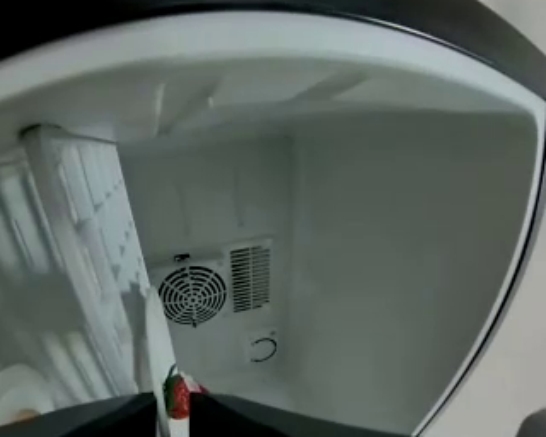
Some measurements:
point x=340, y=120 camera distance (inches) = 8.5
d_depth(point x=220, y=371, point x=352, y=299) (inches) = 3.7
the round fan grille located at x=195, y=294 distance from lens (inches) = 10.5
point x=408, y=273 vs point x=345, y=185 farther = point x=345, y=185
